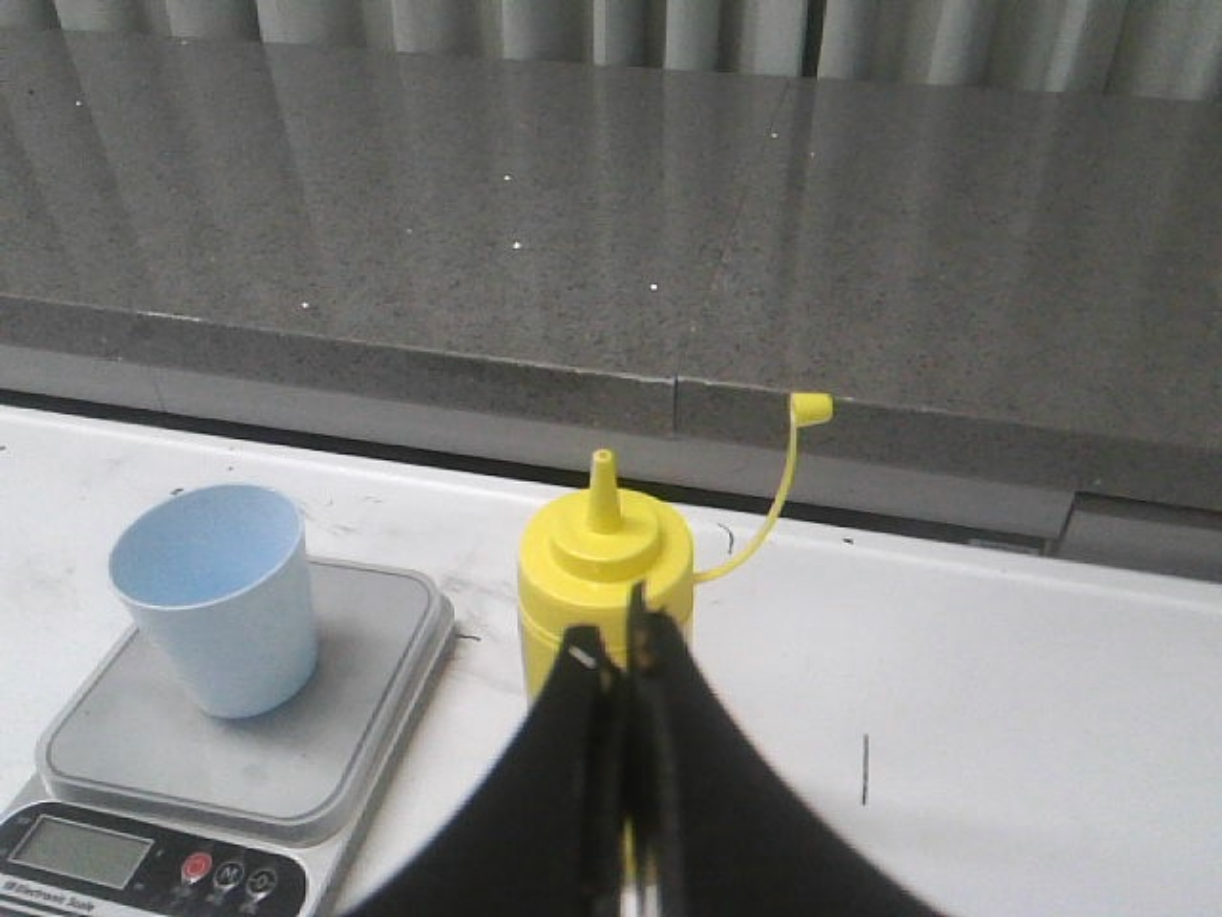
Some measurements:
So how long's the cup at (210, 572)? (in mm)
About 98 millimeters.

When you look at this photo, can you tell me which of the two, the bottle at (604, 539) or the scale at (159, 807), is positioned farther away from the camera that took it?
The scale.

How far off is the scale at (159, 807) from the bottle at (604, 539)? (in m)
About 0.233 meters.

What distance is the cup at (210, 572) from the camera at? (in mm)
About 414 millimeters.

